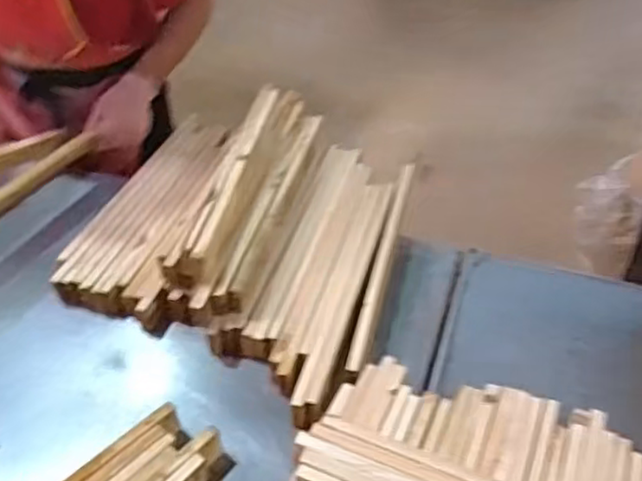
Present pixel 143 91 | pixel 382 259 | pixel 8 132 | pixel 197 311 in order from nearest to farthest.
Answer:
pixel 197 311 < pixel 382 259 < pixel 143 91 < pixel 8 132

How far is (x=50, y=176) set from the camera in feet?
4.11

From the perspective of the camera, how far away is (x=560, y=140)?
100.87 inches

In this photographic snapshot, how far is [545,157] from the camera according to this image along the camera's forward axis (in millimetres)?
2582

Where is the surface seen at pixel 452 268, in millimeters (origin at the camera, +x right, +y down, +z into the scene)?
(219, 47, 1113)

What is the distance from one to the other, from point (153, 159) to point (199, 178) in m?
0.14

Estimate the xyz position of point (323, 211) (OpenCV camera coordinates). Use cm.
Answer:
(0.4, -5.0, 116.3)

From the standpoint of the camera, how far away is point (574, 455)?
0.81m

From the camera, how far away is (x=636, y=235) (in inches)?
58.84

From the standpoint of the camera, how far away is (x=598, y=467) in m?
0.79

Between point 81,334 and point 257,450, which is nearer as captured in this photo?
point 257,450

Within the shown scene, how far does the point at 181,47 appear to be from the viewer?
4.361 feet

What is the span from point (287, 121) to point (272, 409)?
59.5 cm

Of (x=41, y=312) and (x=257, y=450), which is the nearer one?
(x=257, y=450)

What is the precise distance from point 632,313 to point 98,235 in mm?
877

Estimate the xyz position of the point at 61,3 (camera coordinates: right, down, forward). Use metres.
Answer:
(-0.441, -0.403, 1.142)

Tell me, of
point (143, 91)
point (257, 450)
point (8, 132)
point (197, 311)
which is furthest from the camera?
point (8, 132)

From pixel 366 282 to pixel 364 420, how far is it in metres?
0.25

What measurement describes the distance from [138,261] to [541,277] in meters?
0.67

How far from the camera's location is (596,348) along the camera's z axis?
1.01 m

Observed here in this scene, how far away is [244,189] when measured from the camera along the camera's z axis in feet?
3.59

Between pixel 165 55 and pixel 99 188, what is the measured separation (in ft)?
0.97
